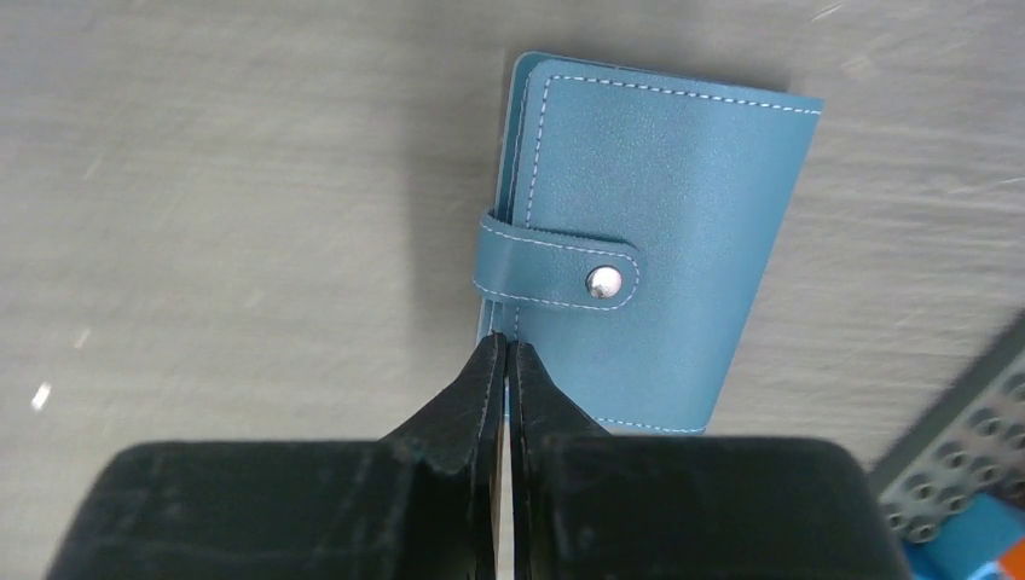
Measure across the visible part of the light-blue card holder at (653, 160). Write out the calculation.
Physical span ~ 7.7 cm
Opposite edges: (487, 212), (761, 273)
Span in the image = sqrt((761 - 487)**2 + (273 - 212)**2) = 281 px
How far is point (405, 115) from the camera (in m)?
0.140
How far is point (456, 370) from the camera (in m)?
0.173
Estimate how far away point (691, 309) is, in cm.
14.5
